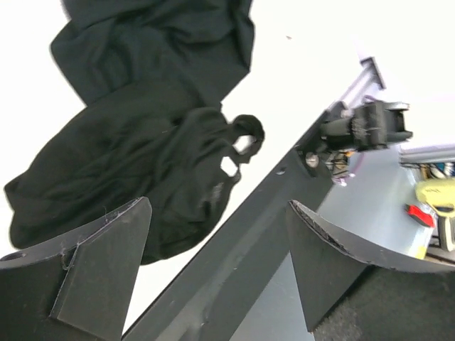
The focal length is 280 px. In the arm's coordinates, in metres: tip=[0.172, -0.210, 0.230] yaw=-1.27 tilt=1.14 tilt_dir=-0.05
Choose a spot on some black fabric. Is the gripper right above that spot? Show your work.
Black fabric: at (116, 42)
Going straight down, the gripper lands at: (112, 207)
Gap right in the image ≈ -0.013 m
Gap up in the image ≈ 0.191 m
Image right, in the arm's axes = (cos(yaw), sin(yaw)) = (cos(-1.27), sin(-1.27)) = (0.296, -0.955)
Image up, in the arm's axes = (-sin(yaw), cos(yaw)) = (0.955, 0.296)
Move = gap right * image right + gap up * image up = -0.013 * (0.296, -0.955) + 0.191 * (0.955, 0.296) = (0.179, 0.069) m
Goal = tip + move = (0.172, -0.210) + (0.179, 0.069) = (0.351, -0.141) m
Length of the move = sqrt(0.179^2 + 0.069^2) = 0.192 m
Lined up (within 0.02 m)? 0.192 >= 0.02, so no
